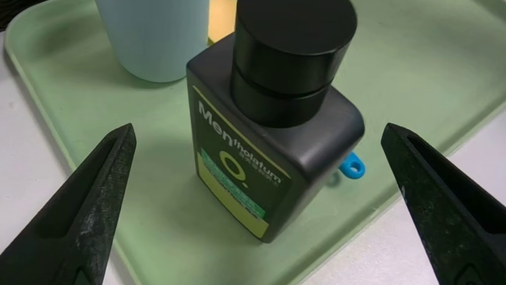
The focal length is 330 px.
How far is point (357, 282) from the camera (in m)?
0.19
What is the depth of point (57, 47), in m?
0.25
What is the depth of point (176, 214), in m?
0.20
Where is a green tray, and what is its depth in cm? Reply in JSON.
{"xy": [450, 53], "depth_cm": 27.9}
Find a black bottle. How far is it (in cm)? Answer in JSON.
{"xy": [279, 126], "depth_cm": 10.8}
